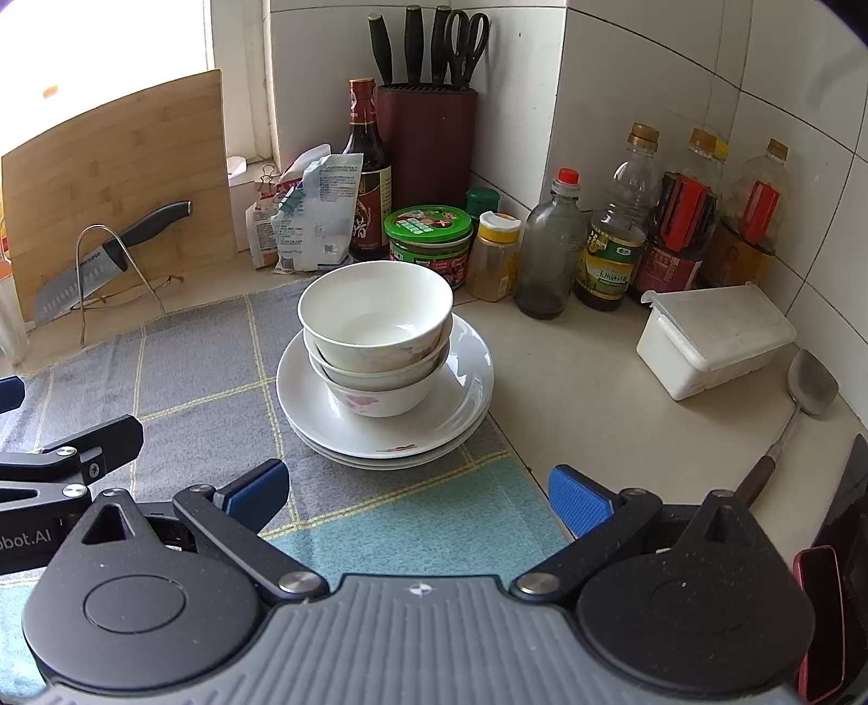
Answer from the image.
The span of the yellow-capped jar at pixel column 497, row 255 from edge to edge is 5.2 cm.
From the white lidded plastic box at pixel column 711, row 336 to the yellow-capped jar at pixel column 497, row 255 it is 25.4 cm.
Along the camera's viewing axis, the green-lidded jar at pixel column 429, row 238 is 42.2 cm out.
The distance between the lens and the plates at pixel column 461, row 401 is 32.3 cm.
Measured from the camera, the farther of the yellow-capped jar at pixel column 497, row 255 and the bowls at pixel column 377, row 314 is the yellow-capped jar.
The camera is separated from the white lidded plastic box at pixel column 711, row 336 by 33.5 cm.
